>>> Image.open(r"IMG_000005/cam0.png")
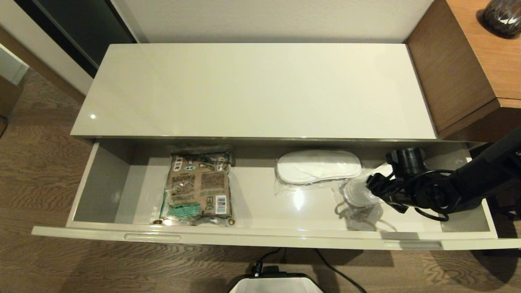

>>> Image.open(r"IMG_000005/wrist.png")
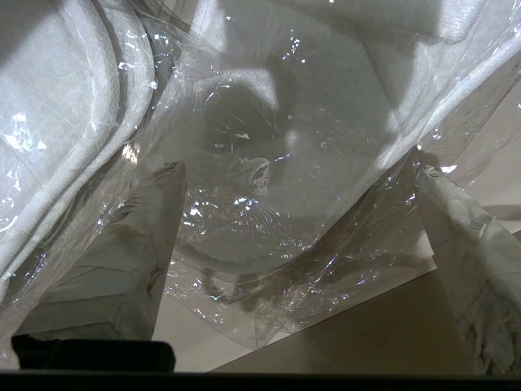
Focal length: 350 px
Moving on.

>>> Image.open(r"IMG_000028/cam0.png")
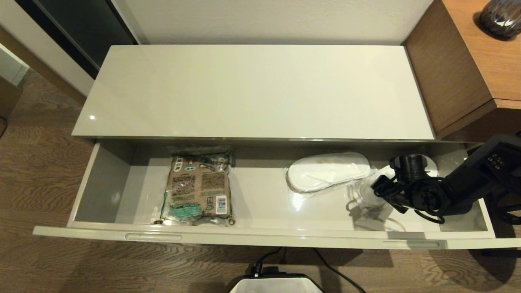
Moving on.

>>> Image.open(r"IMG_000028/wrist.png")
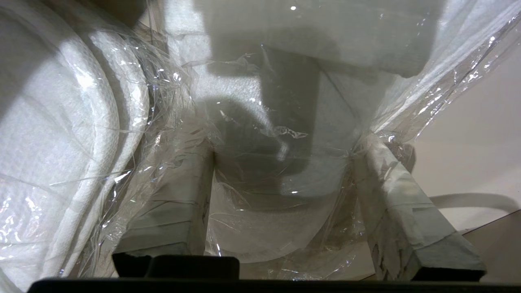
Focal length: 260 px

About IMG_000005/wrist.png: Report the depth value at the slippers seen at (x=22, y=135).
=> Relative to the camera, the slippers seen at (x=22, y=135) sit at a depth of 134 mm.
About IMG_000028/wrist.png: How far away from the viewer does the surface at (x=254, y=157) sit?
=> The scene depth at the surface at (x=254, y=157) is 132 mm.
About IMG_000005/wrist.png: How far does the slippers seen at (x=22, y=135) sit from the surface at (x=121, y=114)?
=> Measured in 3D, the distance from the surface at (x=121, y=114) to the slippers seen at (x=22, y=135) is 36 mm.
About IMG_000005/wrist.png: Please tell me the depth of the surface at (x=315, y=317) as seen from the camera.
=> The z-distance from the camera to the surface at (x=315, y=317) is 197 mm.
